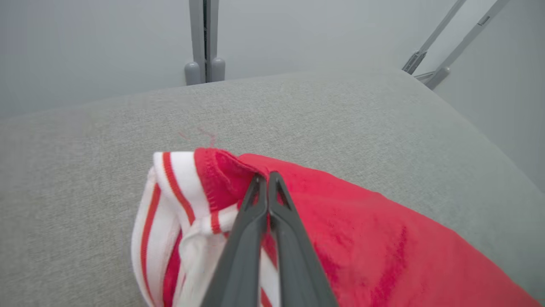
the surface at (188, 90) distance from viewpoint ... 293 mm
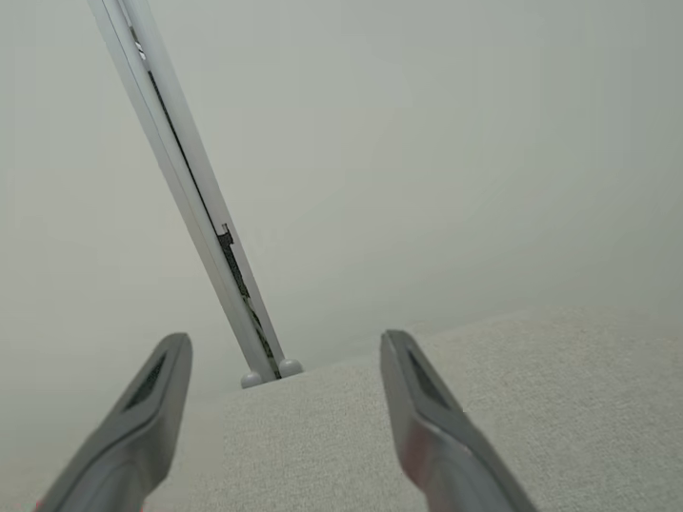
the surface at (209, 261) distance from viewpoint ... 745 mm
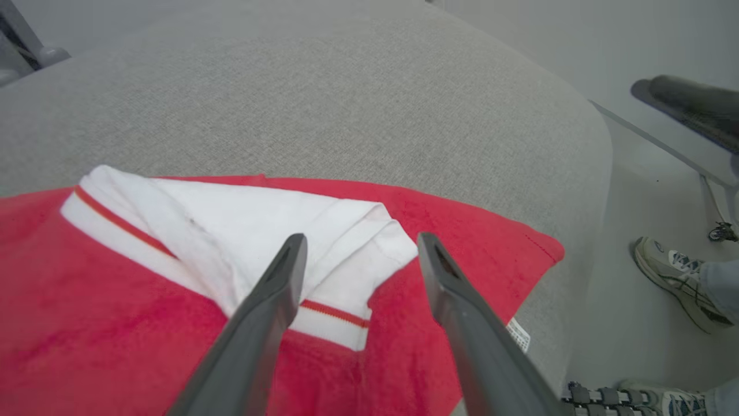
the surface at (376, 141) distance from viewpoint ... 225 mm
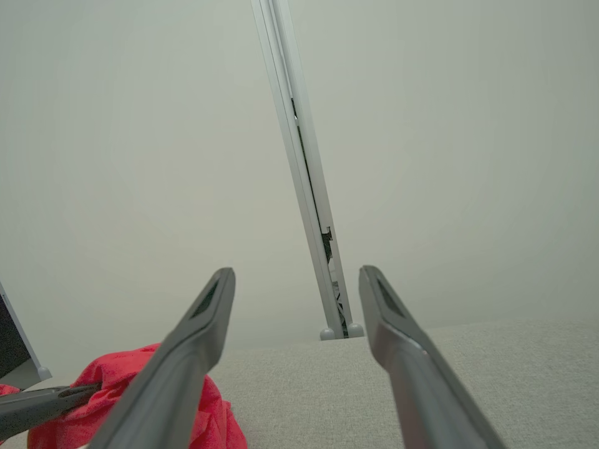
the surface at (42, 371) distance from viewpoint ... 941 mm
